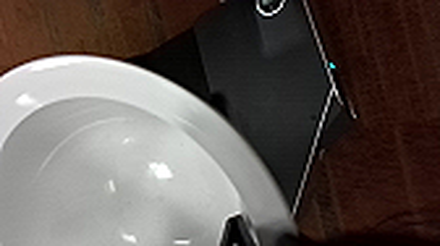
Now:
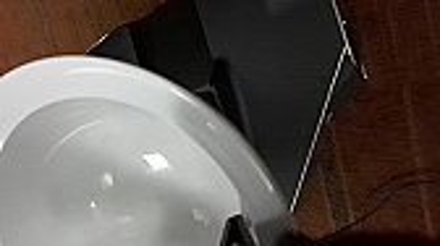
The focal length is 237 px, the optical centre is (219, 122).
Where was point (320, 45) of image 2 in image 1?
[310, 86]
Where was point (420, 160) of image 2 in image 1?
[414, 200]
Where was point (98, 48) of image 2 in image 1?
hidden
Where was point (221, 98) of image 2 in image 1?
hidden
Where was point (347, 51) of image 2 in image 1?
[333, 93]
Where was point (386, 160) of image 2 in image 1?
[381, 199]
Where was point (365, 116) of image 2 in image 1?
[358, 153]
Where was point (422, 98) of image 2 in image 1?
[413, 137]
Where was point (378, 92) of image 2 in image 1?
[370, 130]
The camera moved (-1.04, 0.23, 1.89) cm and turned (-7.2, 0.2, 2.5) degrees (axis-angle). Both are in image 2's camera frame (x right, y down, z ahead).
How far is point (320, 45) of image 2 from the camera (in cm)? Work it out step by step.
In image 1: (310, 86)
Lens distortion: small
Corrected for the turn = (310, 86) rotated by (7.2, -0.2, -2.5) degrees = (309, 51)
Parallax in x = 309 - 320 = -11 px
Pixels from centre = 309 - 219 = 90 px
Depth = (focal length * move right - pixels from centre * move ahead) / parallax = (237 * (-1.04) - 90 * 1.89) / (-11) = (-246.48 - 170.1) / (-11) = -416.58 / (-11) = 37.9 cm
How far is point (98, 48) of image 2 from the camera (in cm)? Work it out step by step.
In image 1: hidden, so can't triangulate
Depth by eye: about 62.3 cm
